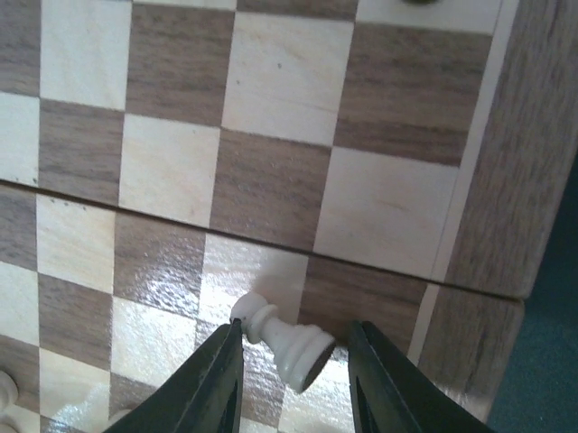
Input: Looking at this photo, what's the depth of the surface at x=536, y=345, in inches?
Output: 4.3 inches.
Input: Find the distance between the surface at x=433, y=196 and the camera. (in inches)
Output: 3.4 inches.
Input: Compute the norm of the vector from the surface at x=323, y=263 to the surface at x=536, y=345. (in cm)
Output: 7.5 centimeters.
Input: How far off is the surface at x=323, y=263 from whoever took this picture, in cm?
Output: 9.5 centimeters.
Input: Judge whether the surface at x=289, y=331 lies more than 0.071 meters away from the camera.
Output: Yes.
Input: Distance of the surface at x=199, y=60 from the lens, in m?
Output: 0.094 meters.
